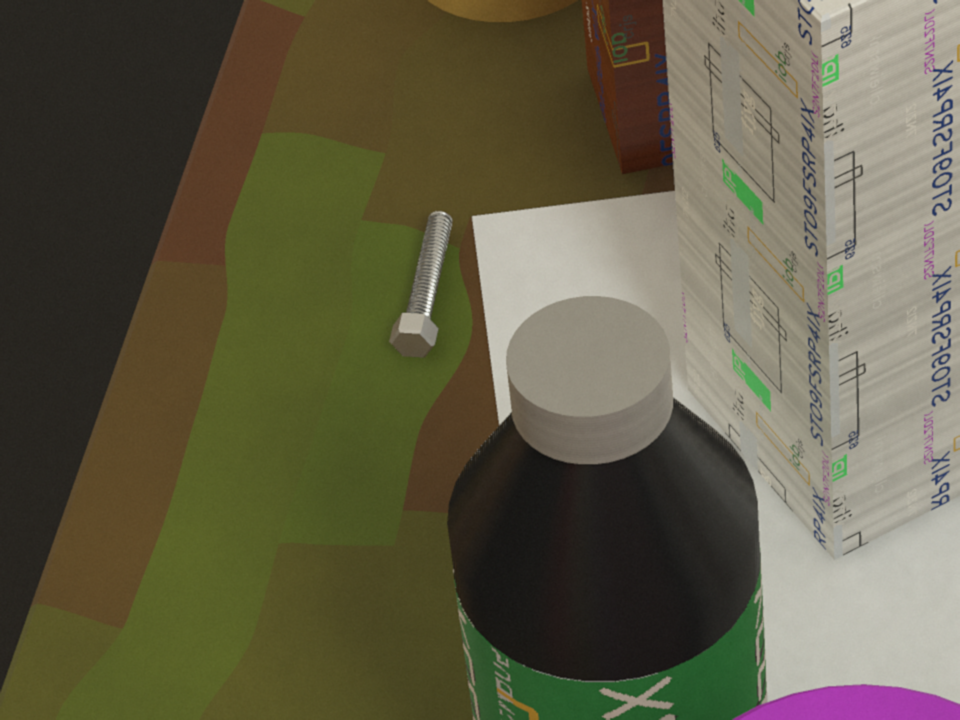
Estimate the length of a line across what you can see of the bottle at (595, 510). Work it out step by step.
Actual size ≈ 5.9 cm
Edges: (448, 517), (757, 503)
Size in pixels = √((757 - 448)² + (517 - 503)²) = 309 px
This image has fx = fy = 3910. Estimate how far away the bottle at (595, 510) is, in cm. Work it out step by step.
Distance from the camera = focal length × actual size / size in pixels = 3910 × 5.9 / 309 = 74.7 cm
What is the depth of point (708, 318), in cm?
86.7
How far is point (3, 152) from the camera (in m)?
2.304
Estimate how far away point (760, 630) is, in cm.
76.1
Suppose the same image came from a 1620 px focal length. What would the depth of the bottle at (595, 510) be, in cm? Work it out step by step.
Distance from the camera = focal length × actual size / size in pixels = 1620 × 5.9 / 309 = 30.9 cm
